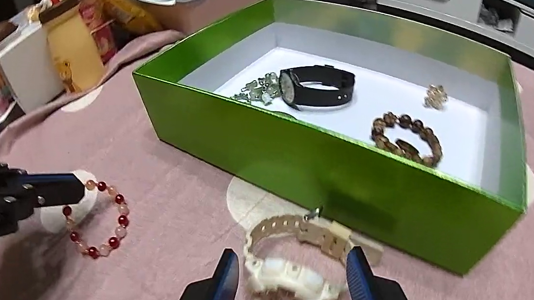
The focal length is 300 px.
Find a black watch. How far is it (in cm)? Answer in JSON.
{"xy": [294, 93], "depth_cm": 26.0}
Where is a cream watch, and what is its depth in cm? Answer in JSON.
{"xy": [289, 290], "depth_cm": 13.0}
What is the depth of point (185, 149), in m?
0.24
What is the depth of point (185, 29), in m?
0.40
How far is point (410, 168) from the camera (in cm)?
12.9
